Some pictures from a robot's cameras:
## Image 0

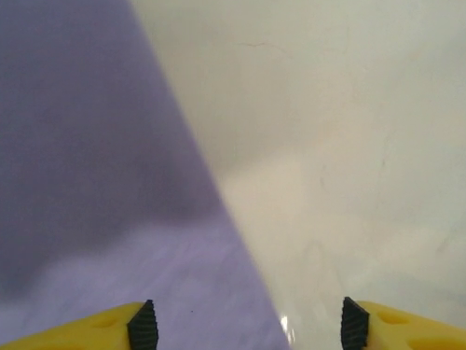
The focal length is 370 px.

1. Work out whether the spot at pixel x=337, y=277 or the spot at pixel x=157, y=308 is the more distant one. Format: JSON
{"estimate": "spot at pixel x=337, y=277"}
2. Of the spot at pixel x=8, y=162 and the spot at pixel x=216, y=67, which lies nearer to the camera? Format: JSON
{"estimate": "spot at pixel x=8, y=162"}
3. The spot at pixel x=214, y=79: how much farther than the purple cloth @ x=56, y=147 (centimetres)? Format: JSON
{"estimate_cm": 2.1}
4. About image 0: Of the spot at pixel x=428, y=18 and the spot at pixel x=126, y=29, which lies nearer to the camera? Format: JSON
{"estimate": "spot at pixel x=126, y=29"}
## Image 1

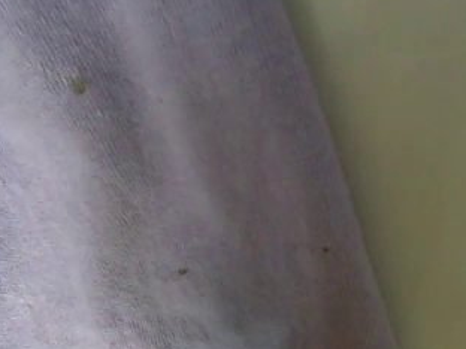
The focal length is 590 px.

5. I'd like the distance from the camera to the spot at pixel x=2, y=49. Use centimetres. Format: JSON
{"estimate_cm": 8.3}
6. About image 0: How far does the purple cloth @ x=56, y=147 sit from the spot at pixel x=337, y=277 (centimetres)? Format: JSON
{"estimate_cm": 12.8}
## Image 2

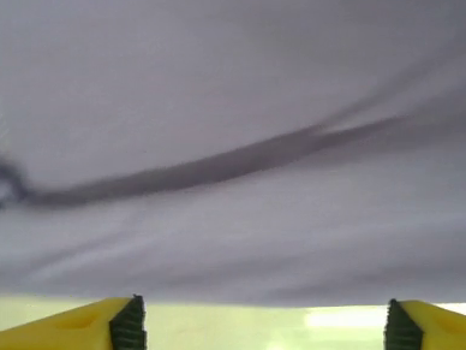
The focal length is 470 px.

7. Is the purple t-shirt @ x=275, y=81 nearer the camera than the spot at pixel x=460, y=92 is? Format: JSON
{"estimate": false}
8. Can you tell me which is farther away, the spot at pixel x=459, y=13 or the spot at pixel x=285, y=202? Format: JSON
{"estimate": "spot at pixel x=285, y=202"}
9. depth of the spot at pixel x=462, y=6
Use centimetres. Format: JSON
{"estimate_cm": 13.9}
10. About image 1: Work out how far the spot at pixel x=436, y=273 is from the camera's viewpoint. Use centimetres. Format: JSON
{"estimate_cm": 8.1}
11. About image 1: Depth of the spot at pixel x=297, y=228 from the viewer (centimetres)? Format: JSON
{"estimate_cm": 8.3}
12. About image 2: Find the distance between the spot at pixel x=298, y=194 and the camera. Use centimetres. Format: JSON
{"estimate_cm": 18.8}
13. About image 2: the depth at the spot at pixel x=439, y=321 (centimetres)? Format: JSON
{"estimate_cm": 7.9}
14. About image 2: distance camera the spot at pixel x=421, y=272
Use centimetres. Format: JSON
{"estimate_cm": 16.4}
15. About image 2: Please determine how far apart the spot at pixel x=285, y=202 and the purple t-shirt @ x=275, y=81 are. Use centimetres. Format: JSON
{"estimate_cm": 4.9}
